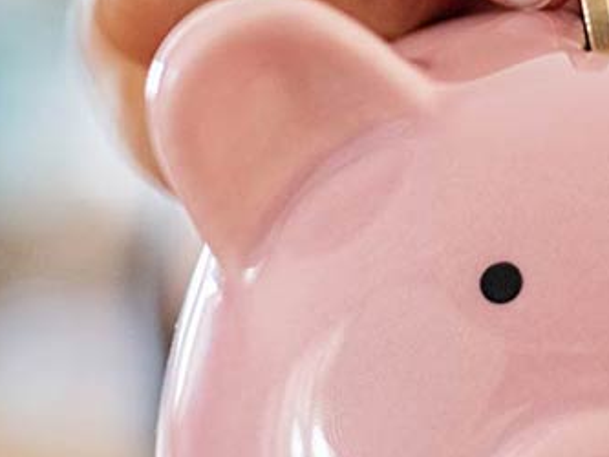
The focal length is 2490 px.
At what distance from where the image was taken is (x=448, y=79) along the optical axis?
1.38ft

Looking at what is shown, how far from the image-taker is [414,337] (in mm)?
380

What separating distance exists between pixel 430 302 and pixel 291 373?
0.09 feet

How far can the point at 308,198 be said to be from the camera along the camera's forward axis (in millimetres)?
413

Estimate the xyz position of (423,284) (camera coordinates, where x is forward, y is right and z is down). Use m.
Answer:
(0.38, 0.02, 0.01)

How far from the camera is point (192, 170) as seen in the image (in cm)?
41

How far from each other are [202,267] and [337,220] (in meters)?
0.04

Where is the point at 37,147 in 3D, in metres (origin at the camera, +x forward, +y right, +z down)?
(3.29, -0.34, -0.11)

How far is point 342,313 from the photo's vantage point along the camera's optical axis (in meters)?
0.39

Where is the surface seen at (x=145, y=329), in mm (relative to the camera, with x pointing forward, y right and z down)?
(936, -58, 37)

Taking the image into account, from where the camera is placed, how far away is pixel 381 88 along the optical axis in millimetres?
405

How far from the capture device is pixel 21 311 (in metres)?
2.46

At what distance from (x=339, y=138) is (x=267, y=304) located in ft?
0.10

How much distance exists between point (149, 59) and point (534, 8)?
0.13 metres

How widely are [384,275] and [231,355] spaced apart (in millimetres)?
32

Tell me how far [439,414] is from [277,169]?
0.06 metres

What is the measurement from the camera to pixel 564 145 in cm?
39

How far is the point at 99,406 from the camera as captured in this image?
1408 mm
